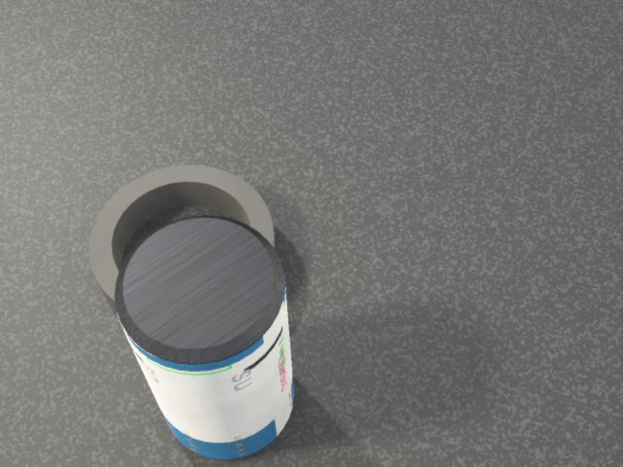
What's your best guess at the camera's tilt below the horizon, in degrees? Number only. 57
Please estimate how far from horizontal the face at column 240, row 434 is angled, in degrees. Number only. 90
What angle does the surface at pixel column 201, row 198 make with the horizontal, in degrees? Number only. 90
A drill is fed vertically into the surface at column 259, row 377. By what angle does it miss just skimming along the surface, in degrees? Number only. 0
